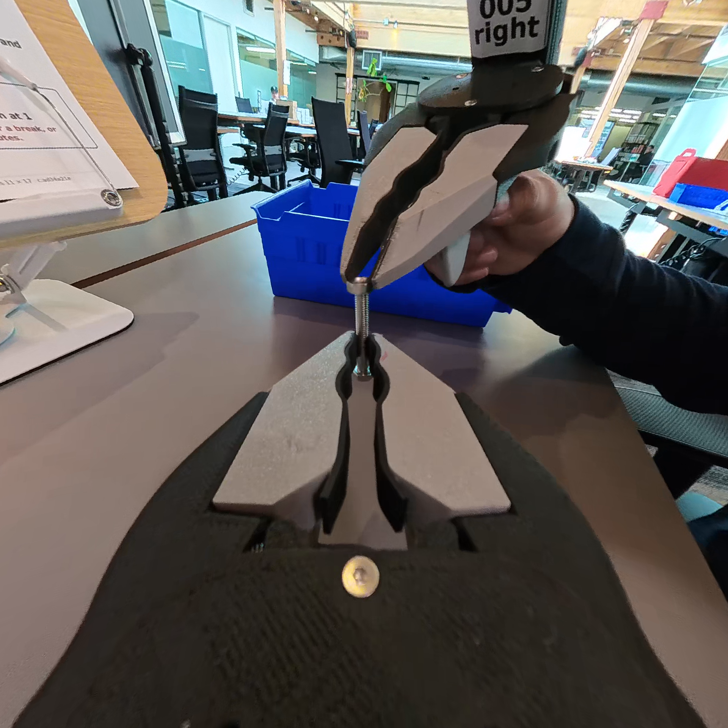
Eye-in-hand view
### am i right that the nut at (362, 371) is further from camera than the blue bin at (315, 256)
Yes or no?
No.

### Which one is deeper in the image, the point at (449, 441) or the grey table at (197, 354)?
grey table at (197, 354)

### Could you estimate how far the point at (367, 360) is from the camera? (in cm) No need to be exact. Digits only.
14

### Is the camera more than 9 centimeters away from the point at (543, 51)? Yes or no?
Yes.

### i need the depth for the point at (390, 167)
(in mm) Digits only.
146

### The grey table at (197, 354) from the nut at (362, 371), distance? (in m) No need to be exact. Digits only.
0.21

